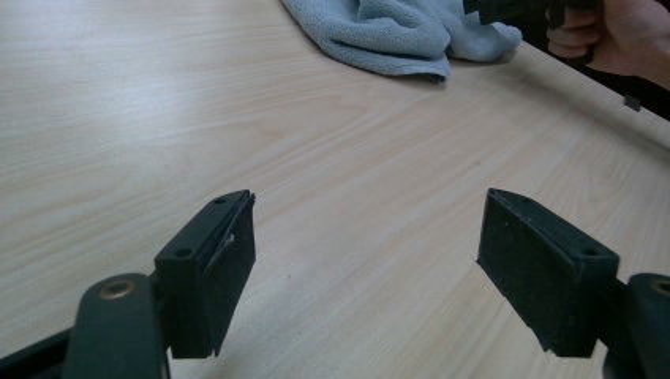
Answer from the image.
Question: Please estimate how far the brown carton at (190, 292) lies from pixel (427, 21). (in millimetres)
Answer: I can't answer that: there isn't a brown carton in the photo.

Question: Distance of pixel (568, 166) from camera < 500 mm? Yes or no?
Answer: Yes

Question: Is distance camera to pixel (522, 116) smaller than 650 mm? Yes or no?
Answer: Yes

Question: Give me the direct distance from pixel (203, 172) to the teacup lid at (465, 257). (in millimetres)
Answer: I can't tell, because I don't see any teacup lid.

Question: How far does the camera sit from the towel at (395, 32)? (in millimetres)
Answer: I'd say 300 mm.

